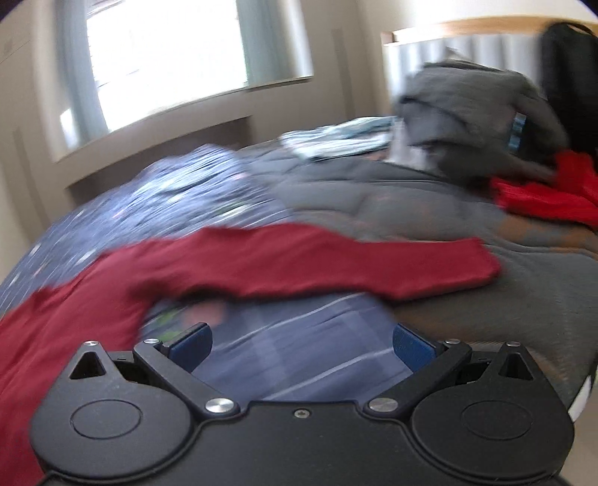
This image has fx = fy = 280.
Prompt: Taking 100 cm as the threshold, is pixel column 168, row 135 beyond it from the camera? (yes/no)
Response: yes

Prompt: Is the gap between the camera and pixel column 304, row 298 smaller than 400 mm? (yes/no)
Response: yes

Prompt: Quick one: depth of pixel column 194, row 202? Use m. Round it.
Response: 0.56 m

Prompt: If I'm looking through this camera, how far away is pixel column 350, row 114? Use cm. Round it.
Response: 183 cm

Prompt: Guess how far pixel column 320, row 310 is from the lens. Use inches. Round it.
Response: 9 in

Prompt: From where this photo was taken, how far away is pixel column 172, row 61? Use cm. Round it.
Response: 165 cm

